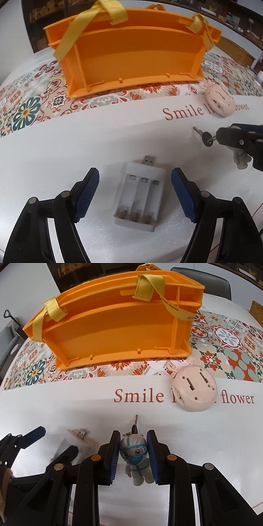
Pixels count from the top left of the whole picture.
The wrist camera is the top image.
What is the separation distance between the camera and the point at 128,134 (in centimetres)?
17.2

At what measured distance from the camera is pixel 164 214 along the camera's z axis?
0.12 metres

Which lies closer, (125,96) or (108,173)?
(108,173)

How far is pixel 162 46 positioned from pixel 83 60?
4.99 inches

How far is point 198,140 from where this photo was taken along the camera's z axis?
170mm

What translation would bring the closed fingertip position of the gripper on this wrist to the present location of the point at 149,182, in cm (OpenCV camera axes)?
(1.7, 1.7, 0.3)

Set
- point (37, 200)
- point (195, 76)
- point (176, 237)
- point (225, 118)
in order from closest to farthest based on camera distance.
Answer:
point (37, 200)
point (176, 237)
point (225, 118)
point (195, 76)

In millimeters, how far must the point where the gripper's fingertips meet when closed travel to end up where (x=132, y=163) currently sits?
9

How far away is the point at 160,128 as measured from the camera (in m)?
0.18

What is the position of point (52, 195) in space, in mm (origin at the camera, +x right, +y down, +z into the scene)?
(-105, 83, 123)

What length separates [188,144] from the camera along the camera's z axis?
6.52 inches

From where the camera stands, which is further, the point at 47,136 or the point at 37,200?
the point at 47,136

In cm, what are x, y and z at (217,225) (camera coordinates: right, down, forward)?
(11.7, 12.5, 10.1)

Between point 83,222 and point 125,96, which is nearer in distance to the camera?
point 83,222

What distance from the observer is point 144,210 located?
0.12 metres

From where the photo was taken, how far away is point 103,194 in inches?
5.10

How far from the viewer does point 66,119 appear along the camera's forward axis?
0.19 metres

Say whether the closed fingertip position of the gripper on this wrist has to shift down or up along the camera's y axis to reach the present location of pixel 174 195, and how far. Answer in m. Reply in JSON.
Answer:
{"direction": "down", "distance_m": 0.036}

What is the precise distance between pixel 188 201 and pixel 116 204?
0.285 feet

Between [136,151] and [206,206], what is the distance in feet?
0.37

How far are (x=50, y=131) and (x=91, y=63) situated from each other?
0.416 feet

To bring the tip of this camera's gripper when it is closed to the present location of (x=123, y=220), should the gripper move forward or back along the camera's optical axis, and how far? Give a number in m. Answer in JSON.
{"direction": "back", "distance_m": 0.026}

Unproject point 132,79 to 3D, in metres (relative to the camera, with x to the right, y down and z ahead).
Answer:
(0.002, -0.096, 0.213)

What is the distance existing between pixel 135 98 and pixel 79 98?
0.10m

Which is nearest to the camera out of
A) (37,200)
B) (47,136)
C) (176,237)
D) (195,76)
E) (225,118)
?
(37,200)

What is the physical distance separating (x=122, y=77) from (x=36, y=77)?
0.981 ft

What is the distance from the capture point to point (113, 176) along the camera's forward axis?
5.60 inches
